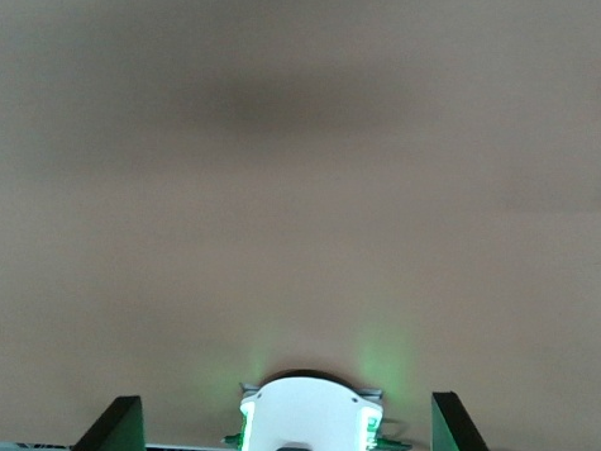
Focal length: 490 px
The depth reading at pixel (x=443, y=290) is 19.2 inches.
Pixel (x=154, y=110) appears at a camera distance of 15.5 inches.
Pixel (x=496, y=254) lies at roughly 17.6 inches from the camera.
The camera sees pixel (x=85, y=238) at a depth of 20.0 inches.
